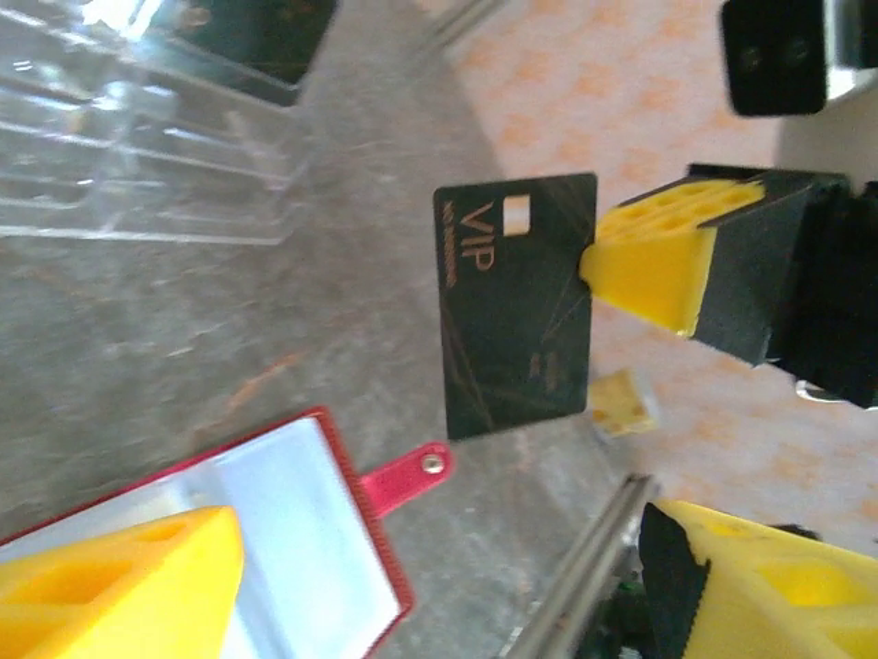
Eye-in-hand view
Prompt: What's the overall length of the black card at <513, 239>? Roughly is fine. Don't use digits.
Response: eight centimetres

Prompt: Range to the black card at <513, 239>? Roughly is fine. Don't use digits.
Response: sixteen centimetres

